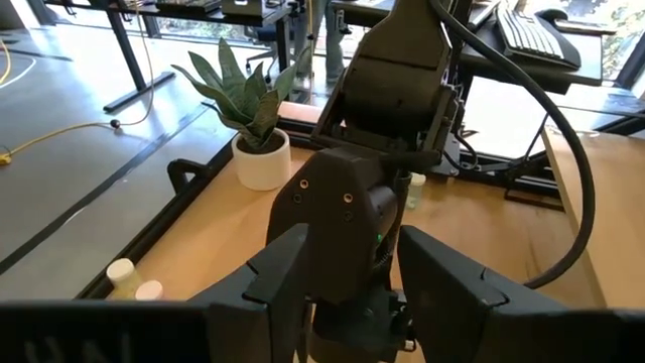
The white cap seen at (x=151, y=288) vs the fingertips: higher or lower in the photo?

In the photo, the white cap seen at (x=151, y=288) appears lower than the fingertips.

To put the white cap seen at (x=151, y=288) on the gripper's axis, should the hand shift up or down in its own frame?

It's down in the gripper's frame.

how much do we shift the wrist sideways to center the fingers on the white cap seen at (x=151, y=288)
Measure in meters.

Something like 0.206 meters left.

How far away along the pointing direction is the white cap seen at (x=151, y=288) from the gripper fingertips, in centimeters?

20.4 centimeters ahead.

